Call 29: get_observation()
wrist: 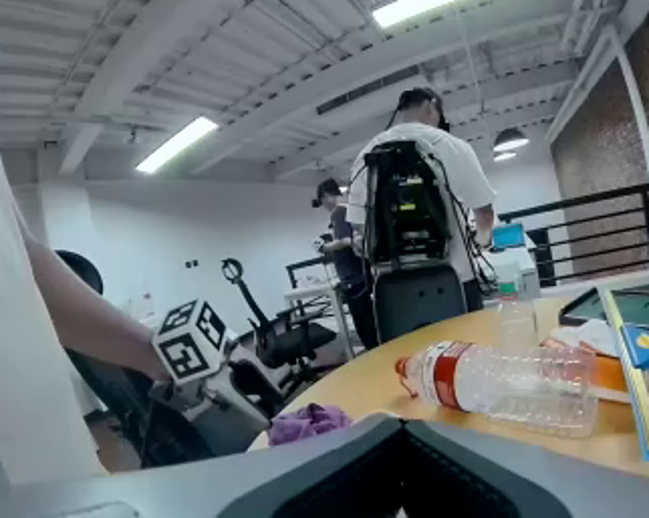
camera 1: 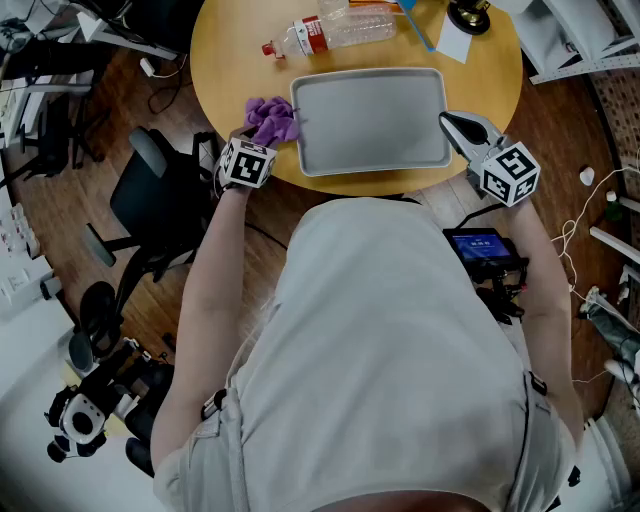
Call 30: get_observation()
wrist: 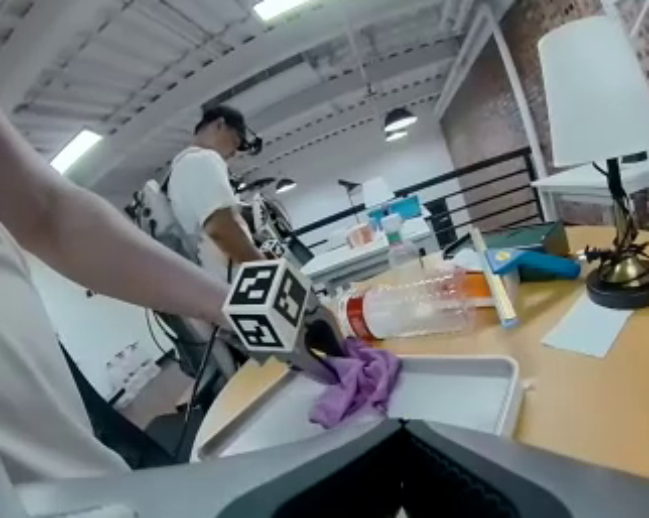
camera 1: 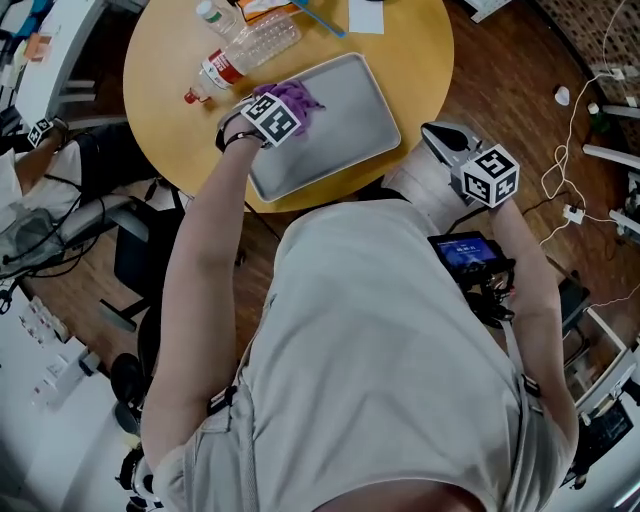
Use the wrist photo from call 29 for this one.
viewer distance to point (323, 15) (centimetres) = 217
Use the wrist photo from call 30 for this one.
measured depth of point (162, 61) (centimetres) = 252
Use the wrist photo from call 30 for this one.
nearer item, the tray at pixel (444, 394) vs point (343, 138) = tray at pixel (444, 394)
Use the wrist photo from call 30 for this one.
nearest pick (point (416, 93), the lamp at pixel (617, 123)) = lamp at pixel (617, 123)
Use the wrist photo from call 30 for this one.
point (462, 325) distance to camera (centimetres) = 43
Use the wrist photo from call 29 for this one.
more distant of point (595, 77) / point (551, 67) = point (551, 67)
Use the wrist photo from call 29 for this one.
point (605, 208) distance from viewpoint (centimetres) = 241
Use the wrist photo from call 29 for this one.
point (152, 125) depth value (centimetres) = 318
